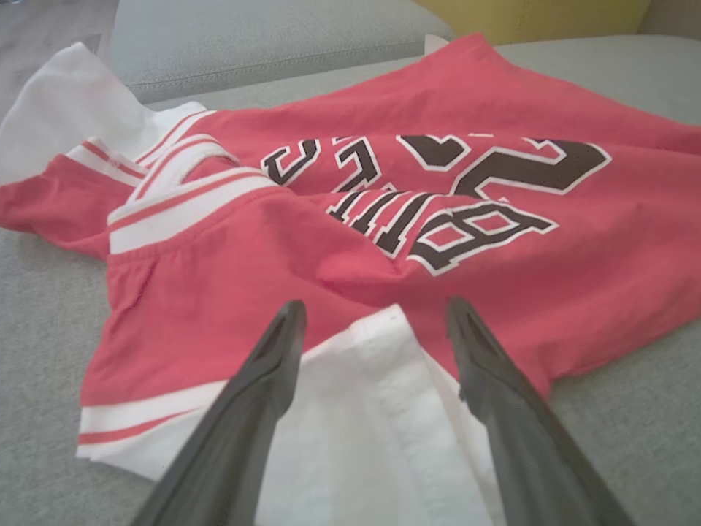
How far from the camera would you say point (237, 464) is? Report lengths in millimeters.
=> Roughly 63 millimeters
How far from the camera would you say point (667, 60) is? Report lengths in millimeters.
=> Roughly 350 millimeters
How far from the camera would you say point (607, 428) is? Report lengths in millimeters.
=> Roughly 123 millimeters
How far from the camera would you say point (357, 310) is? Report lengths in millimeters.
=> Roughly 130 millimeters
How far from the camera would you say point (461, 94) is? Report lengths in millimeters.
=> Roughly 236 millimeters
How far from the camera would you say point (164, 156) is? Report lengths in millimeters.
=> Roughly 161 millimeters
